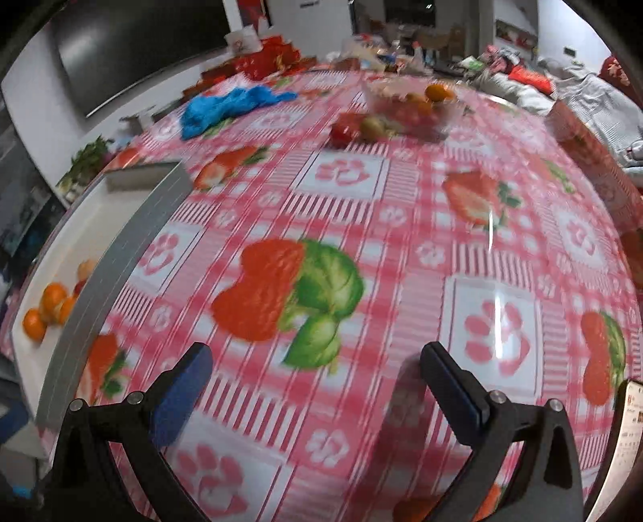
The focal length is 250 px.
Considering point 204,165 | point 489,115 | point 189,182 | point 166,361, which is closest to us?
point 166,361

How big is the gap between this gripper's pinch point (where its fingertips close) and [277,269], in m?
0.05

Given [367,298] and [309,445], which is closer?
[309,445]

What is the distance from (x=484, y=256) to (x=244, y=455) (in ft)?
0.61

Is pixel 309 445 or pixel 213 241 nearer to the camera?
pixel 309 445

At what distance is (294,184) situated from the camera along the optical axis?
20.1cm

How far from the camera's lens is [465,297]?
0.12 metres

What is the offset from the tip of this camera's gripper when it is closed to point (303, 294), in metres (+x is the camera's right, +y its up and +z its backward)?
(-0.008, 0.025, -0.011)

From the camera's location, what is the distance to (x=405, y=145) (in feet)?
0.72

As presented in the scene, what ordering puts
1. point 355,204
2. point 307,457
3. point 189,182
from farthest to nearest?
point 189,182
point 355,204
point 307,457

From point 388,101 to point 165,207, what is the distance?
0.820 feet

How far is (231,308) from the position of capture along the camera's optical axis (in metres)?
0.14

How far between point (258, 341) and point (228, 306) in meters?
0.03

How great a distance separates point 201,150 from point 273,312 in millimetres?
273

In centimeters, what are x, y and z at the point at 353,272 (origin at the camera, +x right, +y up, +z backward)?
(2.2, 0.2, -14.5)

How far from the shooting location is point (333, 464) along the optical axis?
3.51 inches

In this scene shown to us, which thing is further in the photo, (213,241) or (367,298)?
(213,241)

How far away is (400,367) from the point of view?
111 mm

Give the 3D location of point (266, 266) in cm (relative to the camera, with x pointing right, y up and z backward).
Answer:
(-3.1, 0.6, -15.6)

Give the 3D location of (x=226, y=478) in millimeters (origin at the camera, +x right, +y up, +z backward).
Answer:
(-45, -103, -87)

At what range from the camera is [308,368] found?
11.7 cm

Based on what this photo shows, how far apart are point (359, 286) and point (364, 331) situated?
2.7 cm

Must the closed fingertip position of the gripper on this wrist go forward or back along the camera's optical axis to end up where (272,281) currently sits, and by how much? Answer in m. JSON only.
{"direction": "forward", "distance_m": 0.019}

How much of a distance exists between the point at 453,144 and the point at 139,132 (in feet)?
6.60

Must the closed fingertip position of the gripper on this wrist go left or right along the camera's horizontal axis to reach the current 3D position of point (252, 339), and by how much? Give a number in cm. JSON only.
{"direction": "left", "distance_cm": 3.5}

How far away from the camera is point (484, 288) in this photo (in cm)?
12.4

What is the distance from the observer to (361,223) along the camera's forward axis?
0.17 metres
